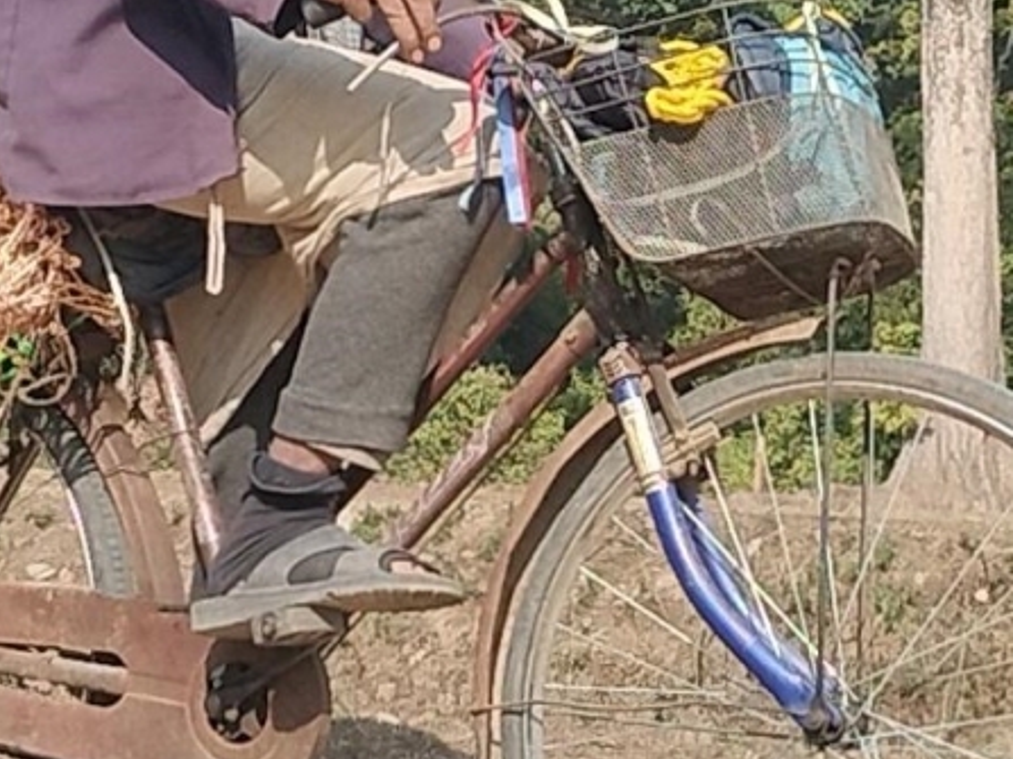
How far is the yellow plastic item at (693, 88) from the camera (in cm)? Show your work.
Endpoints: (683, 38), (683, 128)
True span ≈ 11.1 cm
Apparent span = 128 − 38 = 90 px
Focal length ≈ 2480 px
Depth = focal length × true span / apparent span = 2480 × 11.1 / 90 = 305.9 cm
